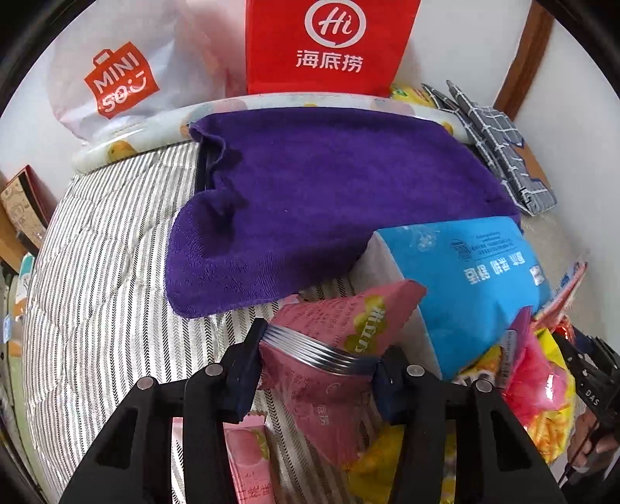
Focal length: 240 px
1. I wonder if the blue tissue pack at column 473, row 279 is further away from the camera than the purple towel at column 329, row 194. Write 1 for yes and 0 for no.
0
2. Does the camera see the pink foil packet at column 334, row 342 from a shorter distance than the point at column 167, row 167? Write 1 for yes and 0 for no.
1
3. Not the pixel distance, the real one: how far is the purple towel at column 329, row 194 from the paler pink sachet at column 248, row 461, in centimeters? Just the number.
21.0
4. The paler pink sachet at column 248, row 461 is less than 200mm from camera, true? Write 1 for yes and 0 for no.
1
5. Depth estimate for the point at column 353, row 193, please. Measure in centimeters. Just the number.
21.6
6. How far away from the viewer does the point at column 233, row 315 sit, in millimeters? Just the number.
147
